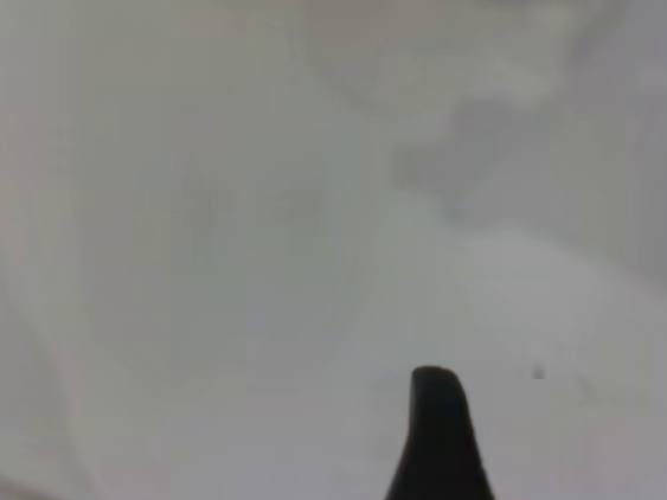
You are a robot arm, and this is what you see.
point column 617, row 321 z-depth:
333 mm
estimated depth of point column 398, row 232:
345 mm
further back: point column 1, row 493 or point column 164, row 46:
point column 1, row 493
